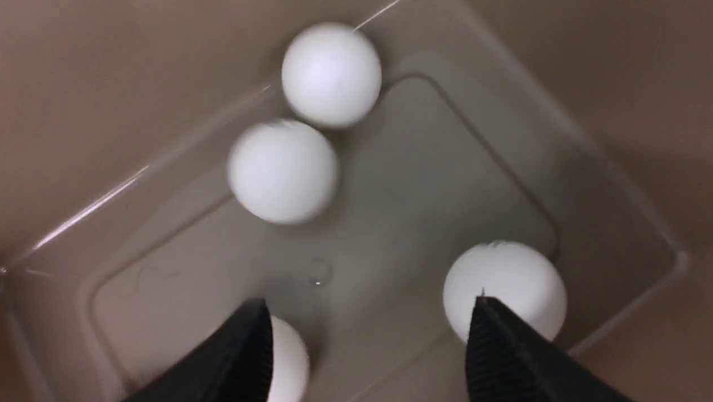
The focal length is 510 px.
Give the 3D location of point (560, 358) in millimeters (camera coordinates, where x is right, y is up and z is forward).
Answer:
(35, -27, 86)

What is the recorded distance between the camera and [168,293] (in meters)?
0.210

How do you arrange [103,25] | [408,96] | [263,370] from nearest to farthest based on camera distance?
1. [263,370]
2. [103,25]
3. [408,96]

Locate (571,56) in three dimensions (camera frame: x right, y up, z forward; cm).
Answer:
(8.5, 5.7, 20.1)

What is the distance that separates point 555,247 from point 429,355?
2.60 inches

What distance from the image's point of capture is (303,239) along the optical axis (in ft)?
0.694

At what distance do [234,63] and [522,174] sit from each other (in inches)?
5.00

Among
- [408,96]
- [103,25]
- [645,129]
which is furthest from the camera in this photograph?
[408,96]

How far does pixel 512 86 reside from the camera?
0.736ft

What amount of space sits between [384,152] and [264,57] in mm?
64

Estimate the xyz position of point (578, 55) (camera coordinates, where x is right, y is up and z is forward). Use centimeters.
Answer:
(8.6, 5.6, 19.8)

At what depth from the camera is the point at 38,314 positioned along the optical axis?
0.212 metres

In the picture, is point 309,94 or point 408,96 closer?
point 309,94

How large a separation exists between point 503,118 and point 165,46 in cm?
13.8

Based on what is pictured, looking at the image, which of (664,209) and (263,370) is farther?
(664,209)

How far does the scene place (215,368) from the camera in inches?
3.31

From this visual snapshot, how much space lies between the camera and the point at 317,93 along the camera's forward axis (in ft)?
0.651

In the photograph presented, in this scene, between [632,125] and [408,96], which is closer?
[632,125]

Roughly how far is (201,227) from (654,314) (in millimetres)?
181

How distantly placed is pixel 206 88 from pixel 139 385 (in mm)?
122

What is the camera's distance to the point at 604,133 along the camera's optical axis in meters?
0.205

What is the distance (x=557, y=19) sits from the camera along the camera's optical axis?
0.197 metres

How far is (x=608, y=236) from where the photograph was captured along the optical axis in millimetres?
202
